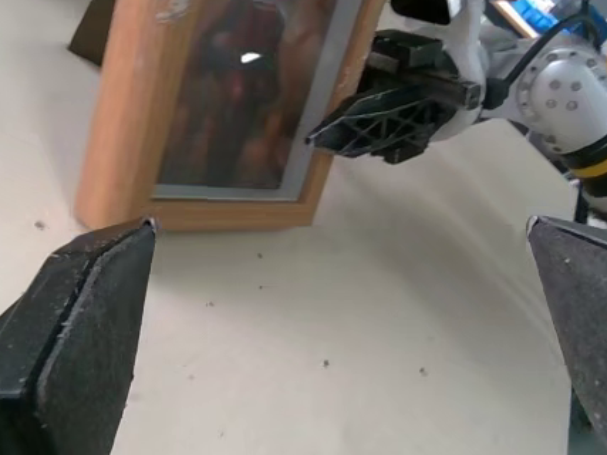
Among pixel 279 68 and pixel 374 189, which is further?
pixel 374 189

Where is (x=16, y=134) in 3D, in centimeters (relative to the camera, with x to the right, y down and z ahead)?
(-13.1, -4.2, 25.1)

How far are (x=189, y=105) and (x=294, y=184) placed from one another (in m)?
0.083

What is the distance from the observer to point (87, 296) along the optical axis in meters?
0.073

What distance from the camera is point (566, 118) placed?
35.1 cm

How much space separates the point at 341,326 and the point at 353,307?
0.061 feet

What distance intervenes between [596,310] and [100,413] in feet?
0.239

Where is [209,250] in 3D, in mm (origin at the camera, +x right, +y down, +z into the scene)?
(-47, 12, 282)

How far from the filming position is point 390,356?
30.7 centimetres

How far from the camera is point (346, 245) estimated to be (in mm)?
349

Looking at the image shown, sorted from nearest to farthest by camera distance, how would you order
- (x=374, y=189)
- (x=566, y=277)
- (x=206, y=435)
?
(x=566, y=277), (x=206, y=435), (x=374, y=189)

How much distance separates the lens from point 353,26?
27.1 cm

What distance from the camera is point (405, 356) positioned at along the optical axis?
31.5cm

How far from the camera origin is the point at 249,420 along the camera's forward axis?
0.230 m

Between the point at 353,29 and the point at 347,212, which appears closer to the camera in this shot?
the point at 353,29

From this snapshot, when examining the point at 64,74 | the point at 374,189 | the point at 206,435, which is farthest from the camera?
the point at 374,189

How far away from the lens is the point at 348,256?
13.54 inches

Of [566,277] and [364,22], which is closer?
[566,277]

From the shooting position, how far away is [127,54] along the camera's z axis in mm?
200

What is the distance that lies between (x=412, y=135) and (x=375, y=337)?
11.2cm

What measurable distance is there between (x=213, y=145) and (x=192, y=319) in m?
0.078

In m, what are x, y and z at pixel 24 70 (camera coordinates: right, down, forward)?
(-0.141, -0.080, 0.278)

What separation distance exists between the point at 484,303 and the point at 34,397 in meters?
0.377
